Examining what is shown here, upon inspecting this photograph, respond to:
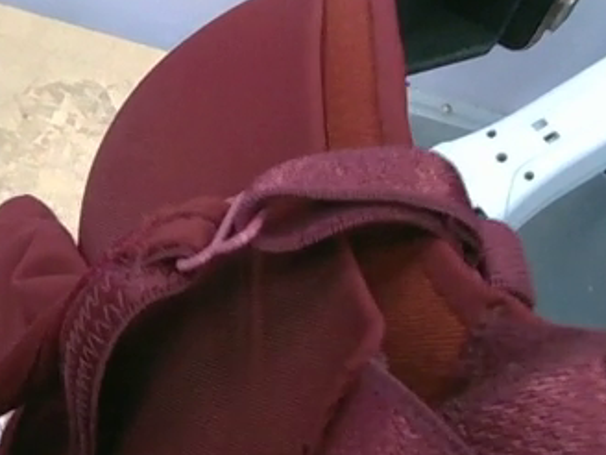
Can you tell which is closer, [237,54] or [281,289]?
[281,289]

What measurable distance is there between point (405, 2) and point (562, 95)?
336 millimetres

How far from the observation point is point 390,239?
9.2 cm

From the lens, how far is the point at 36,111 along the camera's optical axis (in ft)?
2.066

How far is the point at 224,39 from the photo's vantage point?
12.2 cm

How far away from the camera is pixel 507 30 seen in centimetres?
21.8

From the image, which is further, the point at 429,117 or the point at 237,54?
the point at 429,117

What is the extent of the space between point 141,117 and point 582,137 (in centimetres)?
41.3

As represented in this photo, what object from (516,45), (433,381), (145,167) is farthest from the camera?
(516,45)

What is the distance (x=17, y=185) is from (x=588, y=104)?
0.388 m

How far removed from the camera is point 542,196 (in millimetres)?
497

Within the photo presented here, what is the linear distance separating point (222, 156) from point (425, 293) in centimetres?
3.4

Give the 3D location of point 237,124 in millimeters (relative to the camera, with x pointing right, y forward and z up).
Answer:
(-9, 110, 14)

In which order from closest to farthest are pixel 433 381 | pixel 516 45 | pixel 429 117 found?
pixel 433 381
pixel 516 45
pixel 429 117

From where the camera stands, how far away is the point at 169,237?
90 mm

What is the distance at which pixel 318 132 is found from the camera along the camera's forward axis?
104mm

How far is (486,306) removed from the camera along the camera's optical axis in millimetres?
88

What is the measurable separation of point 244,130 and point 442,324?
0.126 feet

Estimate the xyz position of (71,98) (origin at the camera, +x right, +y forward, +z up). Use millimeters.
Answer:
(-197, 651, 109)

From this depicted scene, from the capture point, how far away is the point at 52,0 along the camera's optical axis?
0.731 m

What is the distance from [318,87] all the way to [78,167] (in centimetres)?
53.2

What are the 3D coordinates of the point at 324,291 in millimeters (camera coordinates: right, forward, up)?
(2, 90, -7)
